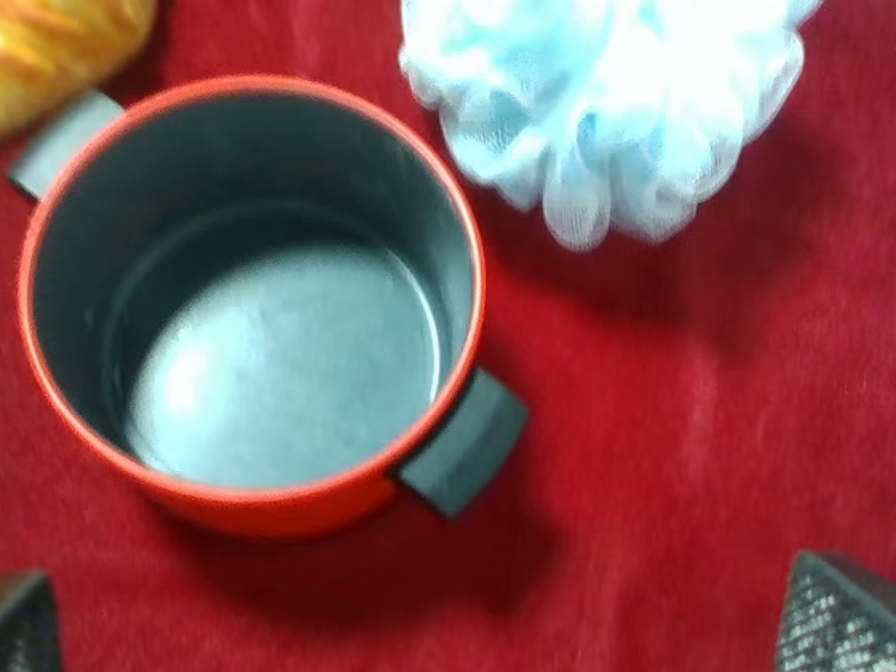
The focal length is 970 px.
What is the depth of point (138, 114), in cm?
32.1
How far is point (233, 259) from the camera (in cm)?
37.8
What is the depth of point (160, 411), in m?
0.36
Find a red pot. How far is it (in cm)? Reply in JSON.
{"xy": [256, 302], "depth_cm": 37.3}
